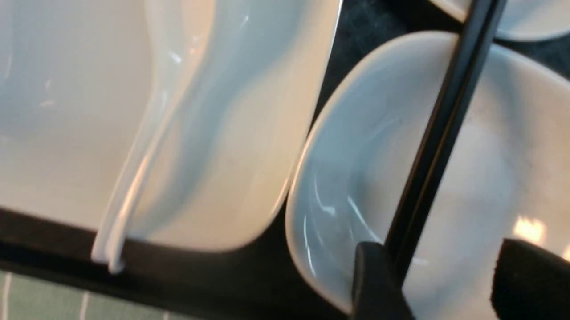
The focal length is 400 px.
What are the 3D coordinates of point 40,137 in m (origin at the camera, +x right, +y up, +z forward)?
(-0.130, 0.016, 0.208)

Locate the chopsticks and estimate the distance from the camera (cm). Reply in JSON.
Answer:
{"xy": [445, 124], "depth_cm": 15.3}

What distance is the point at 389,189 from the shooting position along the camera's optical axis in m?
0.19

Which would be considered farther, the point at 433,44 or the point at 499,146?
the point at 499,146

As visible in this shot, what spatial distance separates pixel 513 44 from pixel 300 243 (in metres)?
0.13

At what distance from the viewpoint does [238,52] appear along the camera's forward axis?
188 mm

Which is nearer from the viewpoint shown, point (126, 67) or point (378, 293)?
point (378, 293)

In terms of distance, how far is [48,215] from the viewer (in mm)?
215

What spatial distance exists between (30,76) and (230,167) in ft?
0.37

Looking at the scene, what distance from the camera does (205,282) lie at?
213 millimetres

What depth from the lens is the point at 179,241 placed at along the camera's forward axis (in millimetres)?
206

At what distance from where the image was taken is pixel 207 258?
0.21 m

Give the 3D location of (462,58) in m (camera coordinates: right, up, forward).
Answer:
(0.063, 0.041, 0.153)

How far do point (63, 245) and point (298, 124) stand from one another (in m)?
0.14

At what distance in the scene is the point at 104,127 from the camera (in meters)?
0.20

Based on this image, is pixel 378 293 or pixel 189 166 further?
pixel 189 166

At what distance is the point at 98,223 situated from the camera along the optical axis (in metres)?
0.21

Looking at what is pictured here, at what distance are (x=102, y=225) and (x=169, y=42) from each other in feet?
0.33
